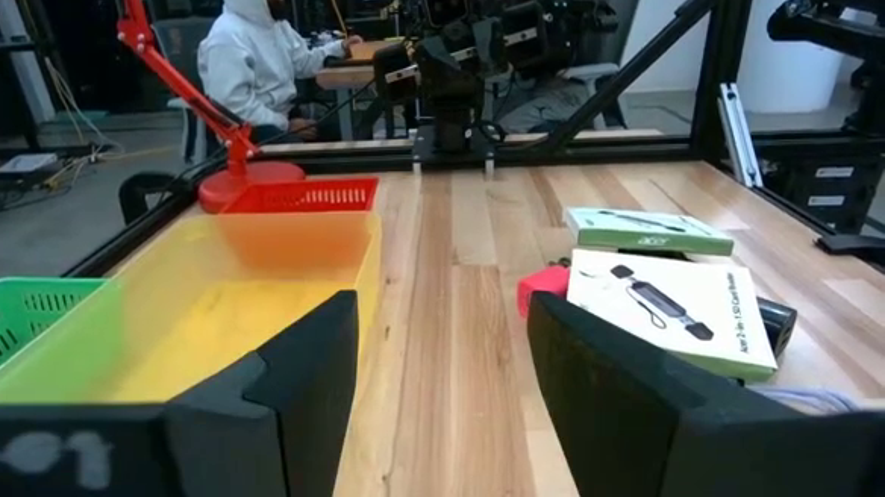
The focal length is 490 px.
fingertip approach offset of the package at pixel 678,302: 192 millimetres
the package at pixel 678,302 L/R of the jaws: right
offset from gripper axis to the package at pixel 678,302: right by 172 millimetres; down by 101 millimetres
